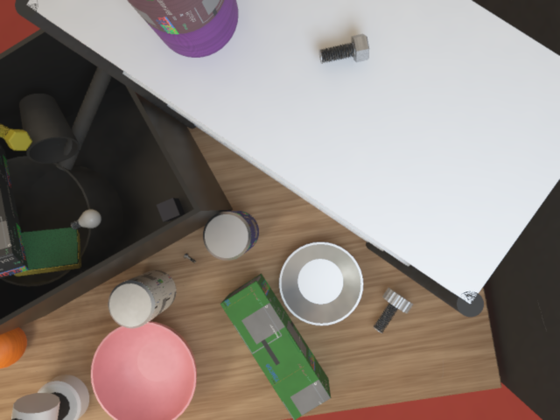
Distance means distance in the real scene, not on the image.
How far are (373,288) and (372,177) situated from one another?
46.2cm

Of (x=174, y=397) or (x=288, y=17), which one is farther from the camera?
(x=174, y=397)

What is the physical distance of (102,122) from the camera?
2.389 feet

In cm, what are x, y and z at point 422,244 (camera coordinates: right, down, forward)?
(9.8, 2.4, 27.7)

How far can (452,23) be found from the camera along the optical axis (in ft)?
0.901

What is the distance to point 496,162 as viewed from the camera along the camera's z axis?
27.4 centimetres

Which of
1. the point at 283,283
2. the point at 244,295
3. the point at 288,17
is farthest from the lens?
the point at 283,283

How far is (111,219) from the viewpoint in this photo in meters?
0.679

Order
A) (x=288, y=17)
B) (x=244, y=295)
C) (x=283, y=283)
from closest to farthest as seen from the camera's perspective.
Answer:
(x=288, y=17), (x=244, y=295), (x=283, y=283)

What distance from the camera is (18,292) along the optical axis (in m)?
0.704

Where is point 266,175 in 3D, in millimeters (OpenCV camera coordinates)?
(-24, -61, 713)

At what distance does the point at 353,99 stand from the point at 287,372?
49.2cm

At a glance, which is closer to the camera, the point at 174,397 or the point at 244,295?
the point at 244,295

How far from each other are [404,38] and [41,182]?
69.3 cm

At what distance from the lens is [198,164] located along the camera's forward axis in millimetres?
637

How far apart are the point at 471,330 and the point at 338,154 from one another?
0.558m

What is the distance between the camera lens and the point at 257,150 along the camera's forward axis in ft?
0.933

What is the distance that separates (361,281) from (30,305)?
1.587 ft

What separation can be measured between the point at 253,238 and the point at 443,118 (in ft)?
1.329

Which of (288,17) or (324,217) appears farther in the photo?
(324,217)

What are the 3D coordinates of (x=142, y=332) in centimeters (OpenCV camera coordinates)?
(-24.4, 21.8, 71.6)

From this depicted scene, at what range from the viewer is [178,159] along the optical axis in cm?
53.2

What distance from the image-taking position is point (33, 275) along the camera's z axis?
67.1 centimetres
